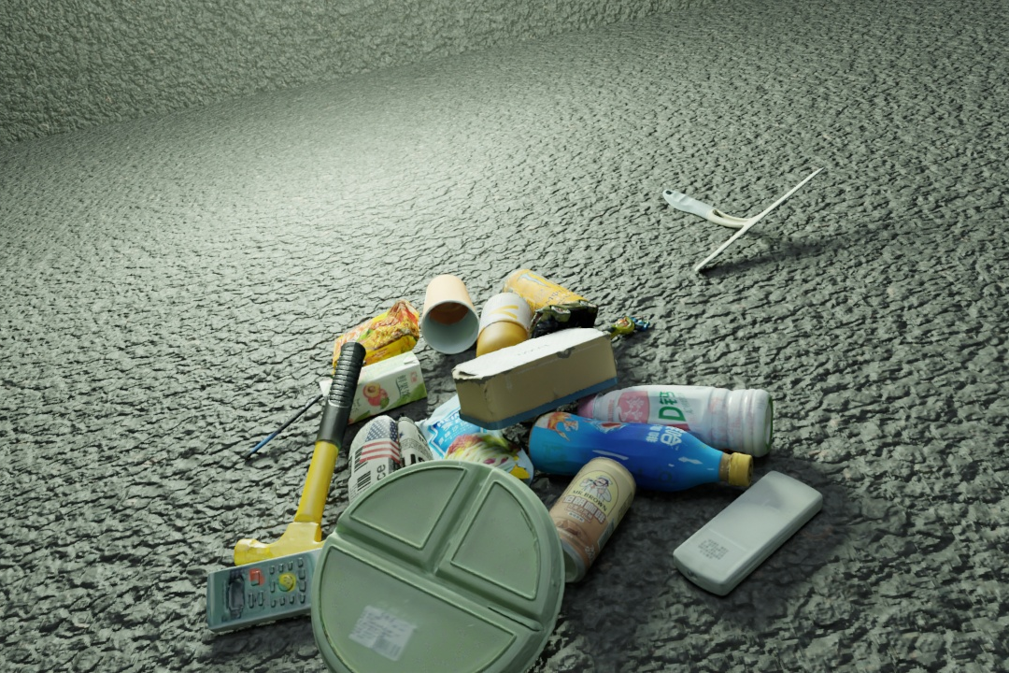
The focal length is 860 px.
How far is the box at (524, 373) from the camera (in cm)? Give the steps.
Endpoints: (460, 402), (613, 350)
Physical size ≈ 17.2 cm
Size in the image = √((613 - 460)² + (402 - 350)²) = 162 px
Distance = focal length · physical size / size in the image = 860 · 17.2 / 162 = 91.3 cm
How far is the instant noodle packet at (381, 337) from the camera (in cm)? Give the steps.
Endpoints: (333, 367), (419, 315)
Physical size ≈ 13.3 cm
Size in the image = √((419 - 333)² + (367 - 315)²) = 100 px
Distance = focal length · physical size / size in the image = 860 · 13.3 / 100 = 114.4 cm
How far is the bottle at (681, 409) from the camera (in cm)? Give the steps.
Endpoints: (583, 403), (772, 442)
Physical size ≈ 20.0 cm
Size in the image = √((772 - 583)² + (442 - 403)²) = 193 px
Distance = focal length · physical size / size in the image = 860 · 20.0 / 193 = 89.1 cm
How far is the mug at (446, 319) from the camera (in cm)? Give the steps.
Endpoints: (449, 274), (449, 354)
Physical size ≈ 11.1 cm
Size in the image = 354 - 274 = 80 px
Distance = focal length · physical size / size in the image = 860 · 11.1 / 80 = 119.3 cm
